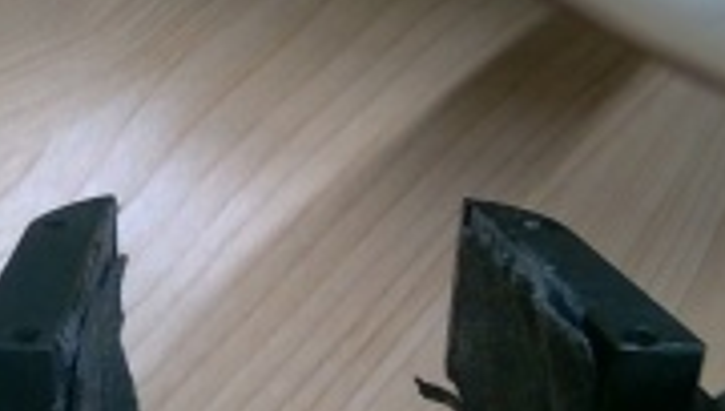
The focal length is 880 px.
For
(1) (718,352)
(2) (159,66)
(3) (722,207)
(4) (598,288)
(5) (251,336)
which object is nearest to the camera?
(4) (598,288)

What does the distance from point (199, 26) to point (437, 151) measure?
62 millimetres

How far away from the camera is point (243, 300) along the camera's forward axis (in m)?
0.168

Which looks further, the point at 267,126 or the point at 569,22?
the point at 569,22

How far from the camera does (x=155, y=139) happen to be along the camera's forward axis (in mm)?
175

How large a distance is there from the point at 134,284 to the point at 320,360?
1.53 inches

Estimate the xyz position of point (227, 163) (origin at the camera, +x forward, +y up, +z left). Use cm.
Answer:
(18.2, 0.9, 2.9)

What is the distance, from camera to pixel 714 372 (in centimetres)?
21.9

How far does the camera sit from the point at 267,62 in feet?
0.657

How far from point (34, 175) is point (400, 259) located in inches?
3.09

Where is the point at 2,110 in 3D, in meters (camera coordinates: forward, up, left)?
(0.162, 0.019, 0.070)

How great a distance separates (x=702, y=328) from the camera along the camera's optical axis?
0.225 meters

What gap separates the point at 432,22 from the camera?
23.4 cm

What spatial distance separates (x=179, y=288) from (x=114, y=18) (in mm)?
64

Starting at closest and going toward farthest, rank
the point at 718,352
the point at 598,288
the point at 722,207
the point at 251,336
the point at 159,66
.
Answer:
1. the point at 598,288
2. the point at 251,336
3. the point at 159,66
4. the point at 718,352
5. the point at 722,207

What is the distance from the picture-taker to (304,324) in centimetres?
17.2

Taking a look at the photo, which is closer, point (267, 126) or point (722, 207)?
point (267, 126)

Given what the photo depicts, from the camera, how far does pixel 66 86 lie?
0.171 metres

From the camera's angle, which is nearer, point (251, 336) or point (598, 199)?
point (251, 336)

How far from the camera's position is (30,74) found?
0.169 m

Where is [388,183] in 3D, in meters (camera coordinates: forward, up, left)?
(0.200, 0.005, -0.005)

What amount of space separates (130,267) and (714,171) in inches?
6.67

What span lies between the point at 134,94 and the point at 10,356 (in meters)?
0.117
